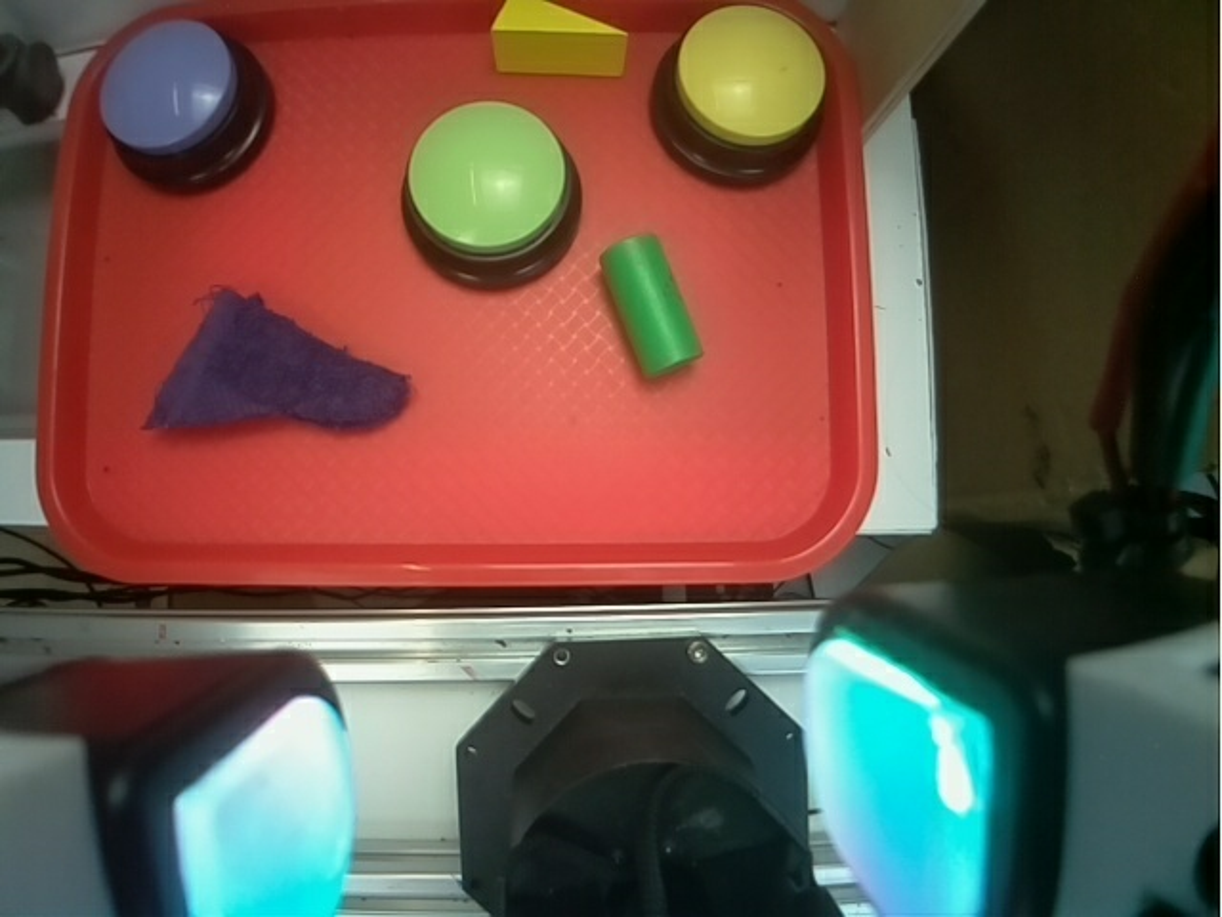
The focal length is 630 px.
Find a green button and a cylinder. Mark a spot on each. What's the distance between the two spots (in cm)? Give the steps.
Green button: at (489, 186), depth: about 27.5 cm
Cylinder: at (652, 302), depth: about 28.1 cm
Offset across the image: about 8.8 cm
Depth offset = 28.1 - 27.5 = 0.6 cm
Distance = sqrt(offset across the image^2 + depth offset^2) = sqrt(8.8^2 + 0.6^2) = 8.8 cm
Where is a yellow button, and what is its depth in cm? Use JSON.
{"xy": [751, 86], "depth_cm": 28.0}
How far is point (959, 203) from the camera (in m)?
0.315
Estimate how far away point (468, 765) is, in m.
0.267
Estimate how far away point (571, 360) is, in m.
0.305
